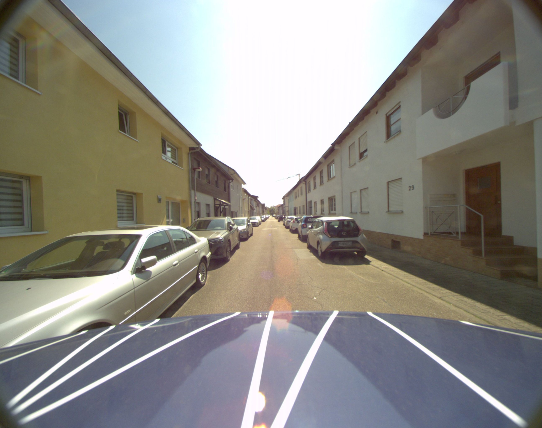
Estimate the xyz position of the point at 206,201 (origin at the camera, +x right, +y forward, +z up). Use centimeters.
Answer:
(-487, 1423, 108)

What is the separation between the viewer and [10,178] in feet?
11.3

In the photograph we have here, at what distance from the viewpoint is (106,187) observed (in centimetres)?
548

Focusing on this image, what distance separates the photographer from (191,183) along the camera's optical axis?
37.6 ft

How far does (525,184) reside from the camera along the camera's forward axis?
14.8 feet

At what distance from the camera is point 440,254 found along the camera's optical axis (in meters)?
5.40

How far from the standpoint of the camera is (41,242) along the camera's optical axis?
3890 mm

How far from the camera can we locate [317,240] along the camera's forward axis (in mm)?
7084

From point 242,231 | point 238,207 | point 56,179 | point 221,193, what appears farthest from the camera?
point 238,207

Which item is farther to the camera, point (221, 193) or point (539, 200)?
point (221, 193)

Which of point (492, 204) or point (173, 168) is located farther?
point (173, 168)

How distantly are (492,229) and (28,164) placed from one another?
1105cm

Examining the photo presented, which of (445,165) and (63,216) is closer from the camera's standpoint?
(63,216)

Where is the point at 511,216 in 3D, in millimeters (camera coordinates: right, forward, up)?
(5979, 4743, -6)

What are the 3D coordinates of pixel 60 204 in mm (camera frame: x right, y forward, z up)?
(-4740, 4258, 254)

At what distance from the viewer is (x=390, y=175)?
771 centimetres

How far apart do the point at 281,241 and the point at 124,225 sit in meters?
7.83

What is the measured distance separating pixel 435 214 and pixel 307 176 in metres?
17.3

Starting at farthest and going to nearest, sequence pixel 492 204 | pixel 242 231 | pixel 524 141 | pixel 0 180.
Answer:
pixel 242 231 > pixel 492 204 > pixel 524 141 > pixel 0 180

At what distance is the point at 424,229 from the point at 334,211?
29.8 ft

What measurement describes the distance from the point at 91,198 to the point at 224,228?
12.6ft

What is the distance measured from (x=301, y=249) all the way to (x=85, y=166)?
8.28 metres

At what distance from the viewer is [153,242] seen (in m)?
3.03
